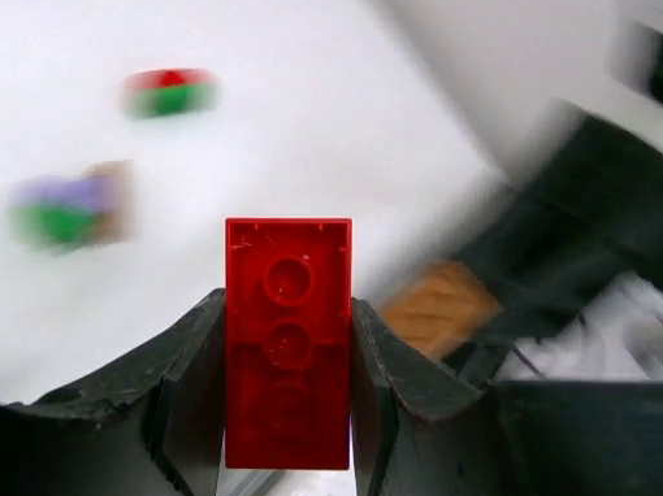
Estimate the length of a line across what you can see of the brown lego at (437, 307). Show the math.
Real span: about 3.5 cm
Edges: (415, 282), (464, 339)
Apparent span = sqrt((464 - 415)^2 + (339 - 282)^2) = 75 px
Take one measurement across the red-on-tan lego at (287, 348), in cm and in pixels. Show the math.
Real span: about 6.3 cm
Edges: (287, 468), (289, 218)
Apparent span = sqrt((289 - 287)^2 + (468 - 218)^2) = 250 px
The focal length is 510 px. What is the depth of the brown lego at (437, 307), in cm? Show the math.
Depth = focal length * real span / apparent span = 510 * 3.5 / 75 = 23.8 cm
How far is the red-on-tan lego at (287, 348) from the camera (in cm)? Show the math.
Depth = focal length * real span / apparent span = 510 * 6.3 / 250 = 12.9 cm
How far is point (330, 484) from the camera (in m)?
0.45
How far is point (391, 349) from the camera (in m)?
0.10
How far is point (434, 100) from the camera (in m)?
0.75
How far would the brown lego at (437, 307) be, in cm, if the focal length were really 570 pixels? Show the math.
Depth = focal length * real span / apparent span = 570 * 3.5 / 75 = 26.6 cm
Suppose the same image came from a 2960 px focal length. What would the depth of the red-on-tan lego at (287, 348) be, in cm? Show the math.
Depth = focal length * real span / apparent span = 2960 * 6.3 / 250 = 74.6 cm
